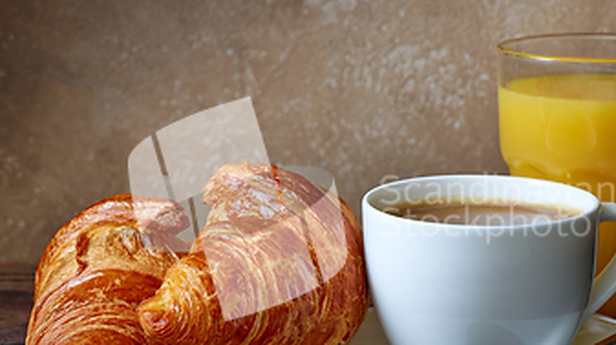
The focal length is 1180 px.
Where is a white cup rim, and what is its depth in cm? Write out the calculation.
Pixel: (543, 185)
Edges: (362, 198), (600, 203)
Size in pixels = sqrt((600 - 362)^2 + (203 - 198)^2) = 238 px
True size: about 9.9 cm
Distance = focal length * true size / size in pixels = 1180 * 9.9 / 238 = 49.1 cm
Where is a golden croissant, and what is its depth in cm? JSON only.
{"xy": [105, 314], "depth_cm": 48.2}
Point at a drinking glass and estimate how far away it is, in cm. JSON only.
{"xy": [607, 135], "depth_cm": 55.0}
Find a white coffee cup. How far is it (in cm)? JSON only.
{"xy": [490, 278], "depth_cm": 46.1}
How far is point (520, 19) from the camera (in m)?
0.71
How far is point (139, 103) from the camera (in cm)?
73.6
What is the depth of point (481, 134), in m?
0.74
